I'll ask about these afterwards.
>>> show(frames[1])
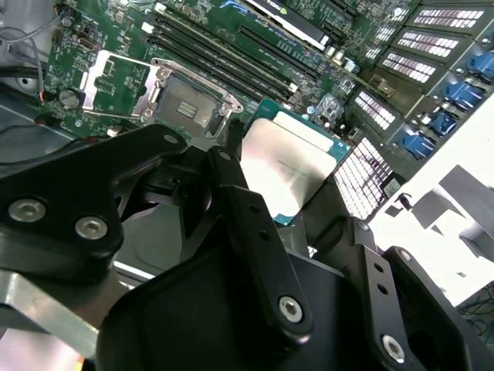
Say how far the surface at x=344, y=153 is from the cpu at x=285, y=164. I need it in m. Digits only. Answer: 0.029
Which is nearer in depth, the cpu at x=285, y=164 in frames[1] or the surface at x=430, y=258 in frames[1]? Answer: cpu at x=285, y=164 in frames[1]
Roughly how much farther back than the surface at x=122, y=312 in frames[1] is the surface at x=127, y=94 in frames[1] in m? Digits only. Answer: 0.260
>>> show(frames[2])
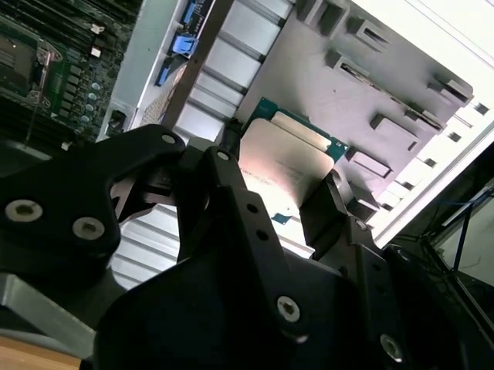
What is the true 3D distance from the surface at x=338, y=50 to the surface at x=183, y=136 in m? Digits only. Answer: 0.198
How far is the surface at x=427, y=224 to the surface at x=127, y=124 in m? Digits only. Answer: 1.541
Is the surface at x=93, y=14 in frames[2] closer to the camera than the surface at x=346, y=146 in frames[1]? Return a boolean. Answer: False
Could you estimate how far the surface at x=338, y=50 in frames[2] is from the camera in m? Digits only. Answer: 0.313
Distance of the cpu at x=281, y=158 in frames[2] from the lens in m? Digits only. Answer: 0.143
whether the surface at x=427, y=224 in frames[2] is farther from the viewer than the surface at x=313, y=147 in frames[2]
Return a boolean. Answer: True
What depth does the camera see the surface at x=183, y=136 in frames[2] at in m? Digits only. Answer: 0.371
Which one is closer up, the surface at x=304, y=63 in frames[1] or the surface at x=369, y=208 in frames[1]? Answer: surface at x=369, y=208 in frames[1]
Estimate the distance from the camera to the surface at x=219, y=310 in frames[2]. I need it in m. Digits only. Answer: 0.065
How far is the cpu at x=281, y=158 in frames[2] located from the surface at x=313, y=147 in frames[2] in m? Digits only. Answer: 0.016
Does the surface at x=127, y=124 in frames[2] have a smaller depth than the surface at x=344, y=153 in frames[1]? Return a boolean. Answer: False
